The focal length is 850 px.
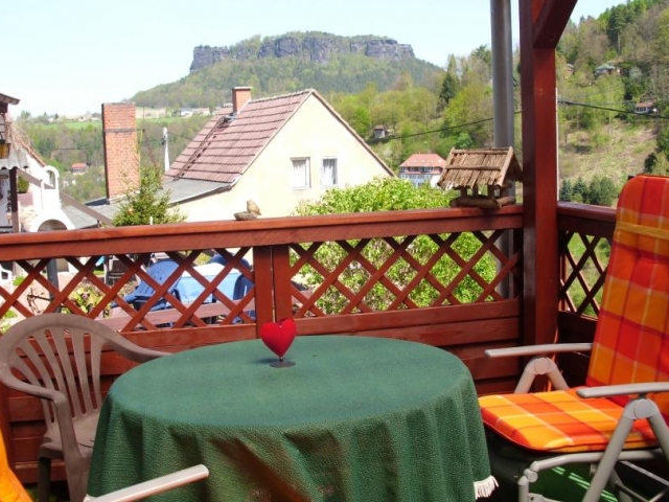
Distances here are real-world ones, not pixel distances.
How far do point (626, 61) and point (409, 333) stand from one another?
377 inches

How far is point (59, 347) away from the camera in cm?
293

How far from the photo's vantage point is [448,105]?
21240 millimetres

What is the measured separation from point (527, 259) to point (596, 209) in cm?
46

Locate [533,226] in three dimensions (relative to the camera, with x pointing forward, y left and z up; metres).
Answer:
(3.56, -0.83, 0.10)

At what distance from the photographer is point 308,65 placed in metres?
31.4

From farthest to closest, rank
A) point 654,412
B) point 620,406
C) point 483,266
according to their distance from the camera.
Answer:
point 483,266, point 620,406, point 654,412

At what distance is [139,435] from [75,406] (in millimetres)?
1156

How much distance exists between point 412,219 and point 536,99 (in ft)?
2.29

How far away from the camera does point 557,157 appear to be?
3.56 meters

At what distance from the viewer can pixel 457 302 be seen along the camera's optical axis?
3.73 m

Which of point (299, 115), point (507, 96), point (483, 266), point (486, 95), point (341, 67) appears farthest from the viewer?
point (341, 67)

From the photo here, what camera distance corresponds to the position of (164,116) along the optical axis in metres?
32.6

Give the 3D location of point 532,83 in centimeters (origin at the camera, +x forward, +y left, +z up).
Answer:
(349, -81, 69)

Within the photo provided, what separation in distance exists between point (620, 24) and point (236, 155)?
14.4 metres

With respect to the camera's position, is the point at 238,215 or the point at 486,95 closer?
the point at 238,215

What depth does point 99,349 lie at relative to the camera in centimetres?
290

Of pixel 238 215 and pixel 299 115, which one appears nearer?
pixel 238 215

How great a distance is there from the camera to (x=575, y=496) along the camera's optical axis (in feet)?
10.1

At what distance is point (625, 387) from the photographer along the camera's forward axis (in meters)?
2.17

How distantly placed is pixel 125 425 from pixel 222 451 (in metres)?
0.26

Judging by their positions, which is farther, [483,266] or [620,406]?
[483,266]

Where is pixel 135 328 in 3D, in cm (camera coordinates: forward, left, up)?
(347, 81, -32)
